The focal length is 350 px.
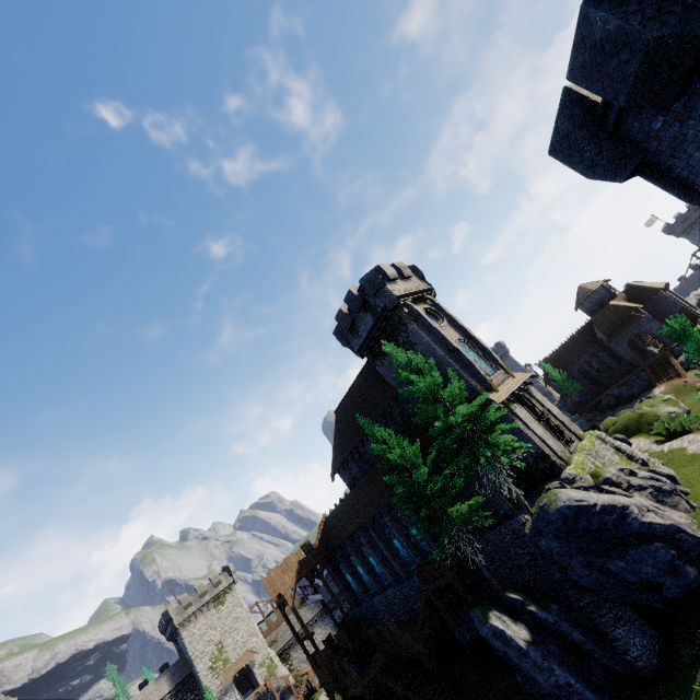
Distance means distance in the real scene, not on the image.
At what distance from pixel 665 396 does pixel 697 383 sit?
10.1ft

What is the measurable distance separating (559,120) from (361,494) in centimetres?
3278

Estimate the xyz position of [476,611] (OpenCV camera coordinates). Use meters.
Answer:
(7.40, 15.34, 20.50)

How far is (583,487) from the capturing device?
19.8m

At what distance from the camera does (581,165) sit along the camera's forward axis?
7.98 meters

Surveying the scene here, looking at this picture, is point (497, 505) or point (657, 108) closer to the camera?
point (657, 108)

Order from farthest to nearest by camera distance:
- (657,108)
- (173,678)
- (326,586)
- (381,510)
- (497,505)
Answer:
1. (173,678)
2. (326,586)
3. (381,510)
4. (497,505)
5. (657,108)

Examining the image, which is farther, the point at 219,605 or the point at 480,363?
the point at 219,605

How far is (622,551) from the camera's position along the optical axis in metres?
17.0

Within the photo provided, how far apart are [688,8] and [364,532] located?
36.8 metres

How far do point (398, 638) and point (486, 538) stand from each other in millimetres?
11509

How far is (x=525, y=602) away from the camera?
20.0 metres

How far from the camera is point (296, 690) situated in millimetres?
53000

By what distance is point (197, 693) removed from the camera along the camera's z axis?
5206 centimetres

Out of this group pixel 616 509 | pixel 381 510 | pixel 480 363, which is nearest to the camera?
pixel 616 509

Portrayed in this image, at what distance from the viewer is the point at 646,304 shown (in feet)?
164

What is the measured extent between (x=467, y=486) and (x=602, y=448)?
10088mm

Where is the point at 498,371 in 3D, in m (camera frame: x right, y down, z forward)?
(11.80, 1.70, 27.86)

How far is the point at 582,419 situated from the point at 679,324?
145ft

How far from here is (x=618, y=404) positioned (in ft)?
159

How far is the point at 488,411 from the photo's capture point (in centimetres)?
1969

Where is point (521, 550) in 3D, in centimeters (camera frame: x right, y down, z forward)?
(1077, 1263, 2203)

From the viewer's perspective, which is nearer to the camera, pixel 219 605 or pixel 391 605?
pixel 391 605
